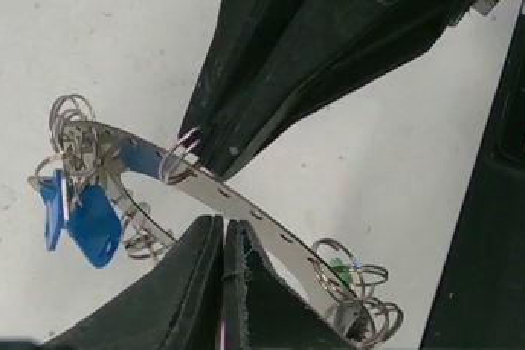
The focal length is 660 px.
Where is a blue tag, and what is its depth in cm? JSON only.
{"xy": [92, 222], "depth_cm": 23.7}
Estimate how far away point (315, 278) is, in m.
0.210
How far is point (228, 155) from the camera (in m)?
0.183
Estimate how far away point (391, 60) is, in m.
0.195
